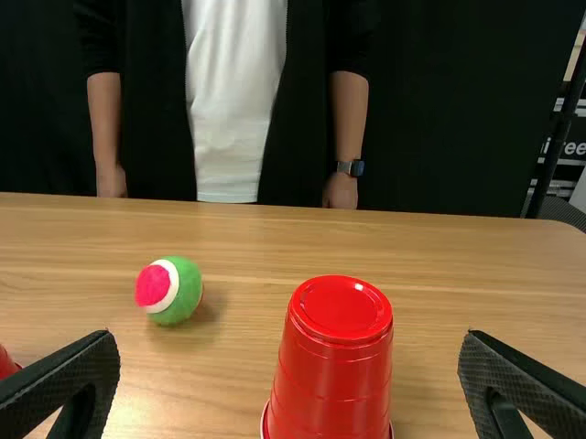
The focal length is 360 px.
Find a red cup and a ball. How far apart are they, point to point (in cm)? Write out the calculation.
Red cup: at (330, 392), depth ≈ 18.6 cm
Ball: at (169, 287), depth ≈ 32.6 cm
Difference in the image plane ≈ 13.4 cm
Depth difference = 32.6 − 18.6 = 14.0 cm
Straight-line distance = √(difference in the image plane² + depth difference²) = √(13.4² + 14.0²) = 19.4 cm
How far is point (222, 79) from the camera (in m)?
0.597
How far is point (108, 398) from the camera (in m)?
0.091
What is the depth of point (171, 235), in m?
0.527
